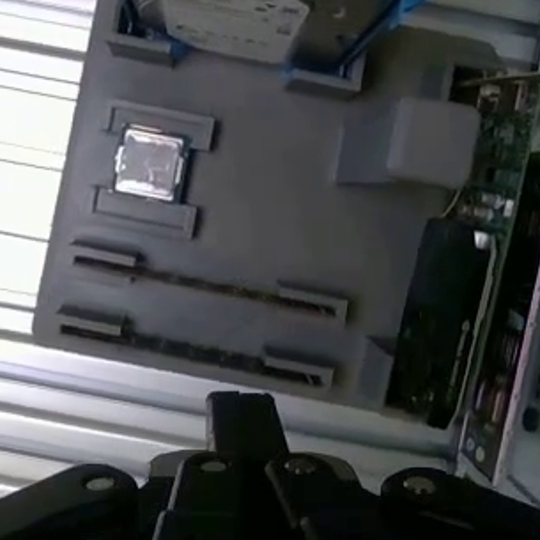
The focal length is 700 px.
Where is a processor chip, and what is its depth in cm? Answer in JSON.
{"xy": [149, 156], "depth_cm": 36.0}
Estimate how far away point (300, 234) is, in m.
0.37
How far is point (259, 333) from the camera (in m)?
0.37
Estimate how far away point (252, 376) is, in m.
0.37
